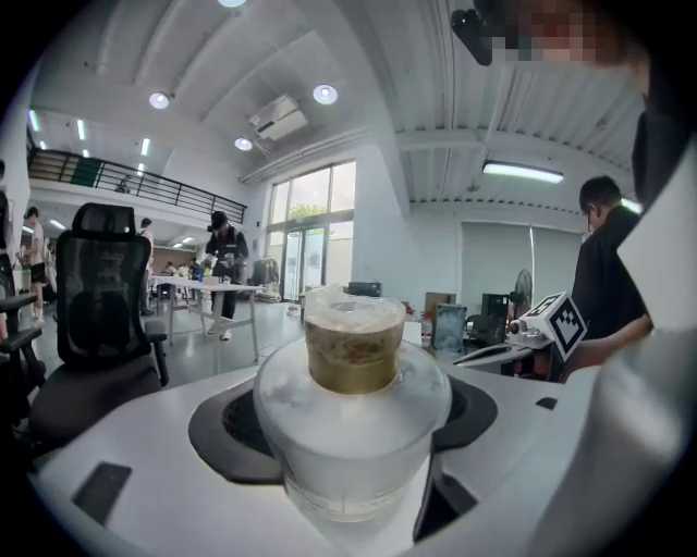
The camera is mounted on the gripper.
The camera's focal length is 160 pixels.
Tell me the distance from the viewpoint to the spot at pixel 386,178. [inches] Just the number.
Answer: 140.4
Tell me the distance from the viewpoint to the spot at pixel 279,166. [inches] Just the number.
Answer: 192.9
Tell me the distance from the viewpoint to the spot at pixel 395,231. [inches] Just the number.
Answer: 137.1
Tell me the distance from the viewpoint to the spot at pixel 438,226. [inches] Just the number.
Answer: 123.2
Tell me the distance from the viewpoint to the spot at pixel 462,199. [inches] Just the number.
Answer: 111.0
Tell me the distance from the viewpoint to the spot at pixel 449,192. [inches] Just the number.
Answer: 105.1
